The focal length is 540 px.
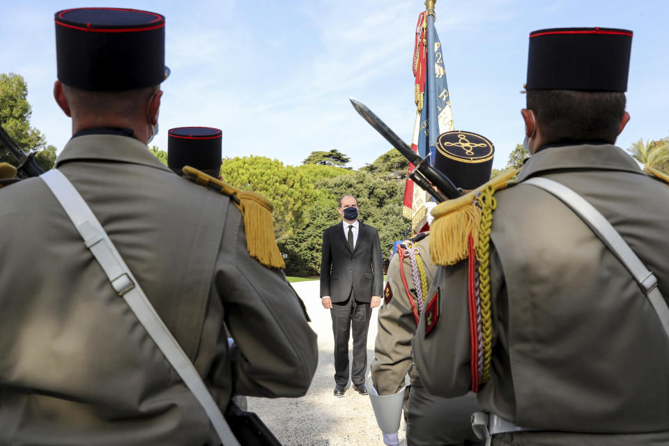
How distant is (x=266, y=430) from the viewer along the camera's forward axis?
5.67 feet

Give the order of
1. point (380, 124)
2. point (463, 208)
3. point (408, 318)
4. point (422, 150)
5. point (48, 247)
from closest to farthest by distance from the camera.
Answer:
point (48, 247), point (463, 208), point (380, 124), point (408, 318), point (422, 150)

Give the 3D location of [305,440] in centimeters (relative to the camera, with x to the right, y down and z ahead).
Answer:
(-27, 200, 497)

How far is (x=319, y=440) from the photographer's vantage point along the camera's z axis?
495 centimetres

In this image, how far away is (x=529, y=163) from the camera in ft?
5.74

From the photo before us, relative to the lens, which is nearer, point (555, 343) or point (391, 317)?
point (555, 343)

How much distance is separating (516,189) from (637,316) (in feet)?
1.60

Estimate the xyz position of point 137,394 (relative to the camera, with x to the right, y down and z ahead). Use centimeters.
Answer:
(-50, 44, 138)

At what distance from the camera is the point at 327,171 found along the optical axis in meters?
45.9

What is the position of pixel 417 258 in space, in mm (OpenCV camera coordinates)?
(452, 193, 2953)

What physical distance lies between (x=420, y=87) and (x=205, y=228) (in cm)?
992

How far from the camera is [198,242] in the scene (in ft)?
4.95

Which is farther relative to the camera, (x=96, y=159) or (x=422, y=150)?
(x=422, y=150)

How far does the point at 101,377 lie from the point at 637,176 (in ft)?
5.44

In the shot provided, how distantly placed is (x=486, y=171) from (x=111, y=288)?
233 cm

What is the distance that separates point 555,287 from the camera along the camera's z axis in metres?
1.49

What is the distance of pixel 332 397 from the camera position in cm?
630

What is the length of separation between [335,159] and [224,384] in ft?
169

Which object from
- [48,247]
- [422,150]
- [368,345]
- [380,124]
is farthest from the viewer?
[422,150]

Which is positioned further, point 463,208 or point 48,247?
point 463,208

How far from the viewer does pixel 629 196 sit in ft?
5.20

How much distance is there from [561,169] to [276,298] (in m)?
0.95

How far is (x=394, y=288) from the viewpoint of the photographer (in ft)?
9.79
